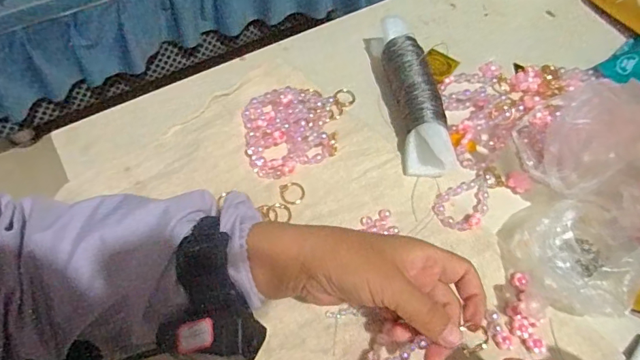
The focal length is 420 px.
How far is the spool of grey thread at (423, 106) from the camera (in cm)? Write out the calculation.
Endpoints: (396, 17), (431, 177)
Physical size ≈ 16.7 cm
Apparent size = √((431 − 396)² + (177 − 17)²) = 164 px
Distance = focal length × physical size / apparent size = 420 × 16.7 / 164 = 42.8 cm
